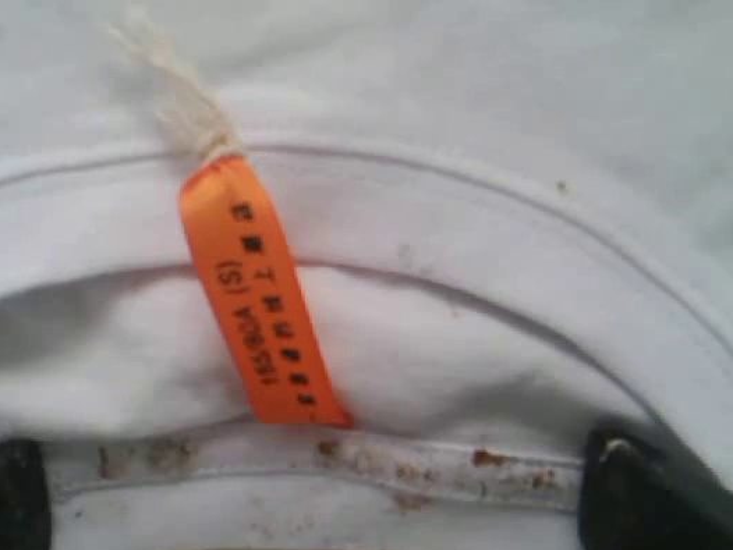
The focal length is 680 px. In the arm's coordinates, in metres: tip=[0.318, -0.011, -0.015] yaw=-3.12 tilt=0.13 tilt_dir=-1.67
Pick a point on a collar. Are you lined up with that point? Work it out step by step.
Collar: pixel (421, 195)
Spot straight below the gripper: (314, 461)
Offset right in the picture ≈ 0.018 m
Offset up in the picture ≈ 0.050 m
Picture right, in the arm's axes = (cos(yaw), sin(yaw)) = (cos(-3.12), sin(-3.12)) = (-1.000, -0.022)
Picture up, in the arm's axes = (-sin(yaw), cos(yaw)) = (0.022, -1.000)
Move = offset right · picture right + offset up · picture up = 0.018 · (-1.000, -0.022) + 0.050 · (0.022, -1.000) = (-0.017, -0.050) m
Target = tip + move = (0.318, -0.011) + (-0.017, -0.050) = (0.301, -0.061) m
Distance to move = √((-0.017)² + (-0.050)²) = 0.053 m
Lined up (within 0.02 m)? 0.053 ≥ 0.02, so no
